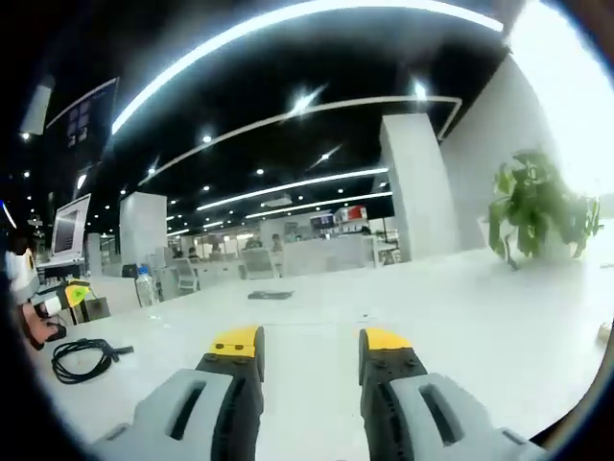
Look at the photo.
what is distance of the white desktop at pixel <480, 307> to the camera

About 0.247 meters.

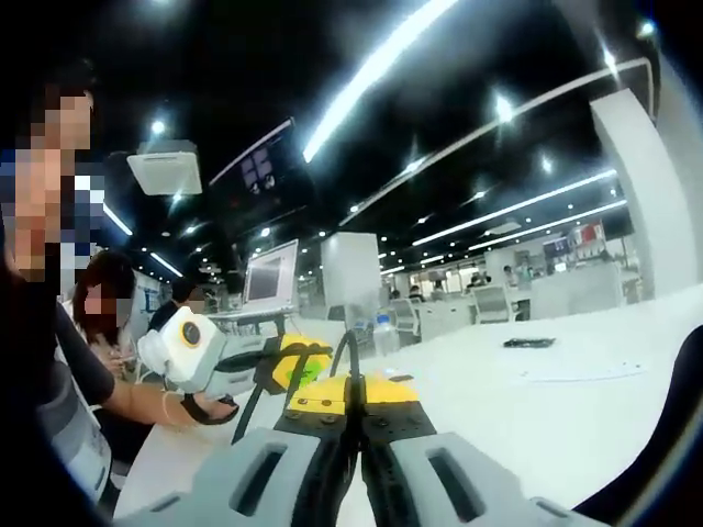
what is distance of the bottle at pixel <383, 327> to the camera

About 0.555 meters.

